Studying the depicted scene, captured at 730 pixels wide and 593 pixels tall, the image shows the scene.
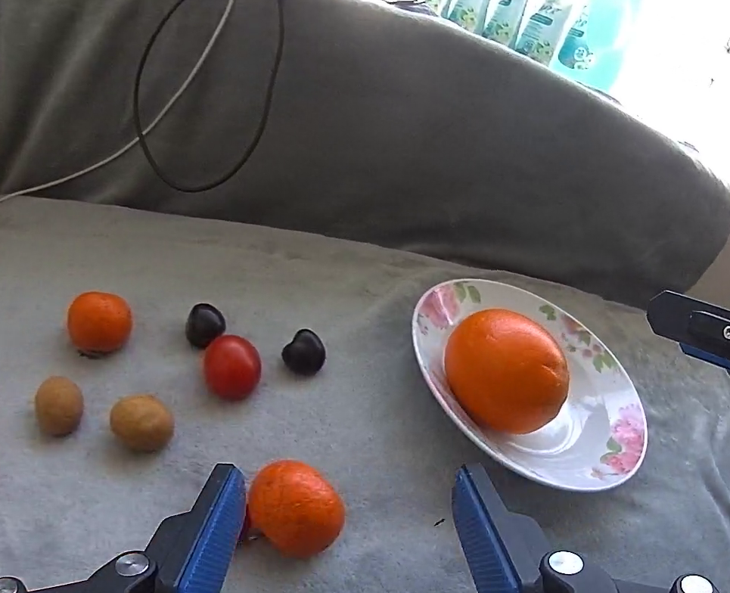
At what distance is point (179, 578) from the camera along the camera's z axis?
6.4 centimetres

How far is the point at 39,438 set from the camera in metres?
0.169

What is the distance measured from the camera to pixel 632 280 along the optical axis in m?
0.487

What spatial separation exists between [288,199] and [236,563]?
0.288m

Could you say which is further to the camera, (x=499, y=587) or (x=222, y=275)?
(x=222, y=275)

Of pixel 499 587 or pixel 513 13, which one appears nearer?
pixel 499 587

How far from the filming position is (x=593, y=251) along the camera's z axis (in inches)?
18.00

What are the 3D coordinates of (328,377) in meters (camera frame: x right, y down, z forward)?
(-0.020, 0.046, 0.258)

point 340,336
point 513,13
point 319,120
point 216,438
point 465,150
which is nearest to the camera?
point 216,438

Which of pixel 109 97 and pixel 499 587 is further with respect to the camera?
pixel 109 97

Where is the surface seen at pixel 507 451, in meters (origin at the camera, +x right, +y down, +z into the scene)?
(0.077, 0.082, 0.231)

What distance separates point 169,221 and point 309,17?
0.184 meters

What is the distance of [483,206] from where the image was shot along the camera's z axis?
0.410 metres

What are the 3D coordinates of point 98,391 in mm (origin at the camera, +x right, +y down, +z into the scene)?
(-133, 44, 202)

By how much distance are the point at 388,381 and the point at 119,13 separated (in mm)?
316

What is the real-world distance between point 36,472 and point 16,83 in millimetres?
289

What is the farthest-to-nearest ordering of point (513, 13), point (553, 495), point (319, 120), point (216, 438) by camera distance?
point (513, 13)
point (319, 120)
point (553, 495)
point (216, 438)

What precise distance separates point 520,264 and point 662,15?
1.812 feet

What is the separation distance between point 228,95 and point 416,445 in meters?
0.273

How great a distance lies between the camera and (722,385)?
0.415 m

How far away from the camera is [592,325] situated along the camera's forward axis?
1.339 ft

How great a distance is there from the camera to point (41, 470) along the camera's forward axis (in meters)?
0.158

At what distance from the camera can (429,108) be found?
0.346m
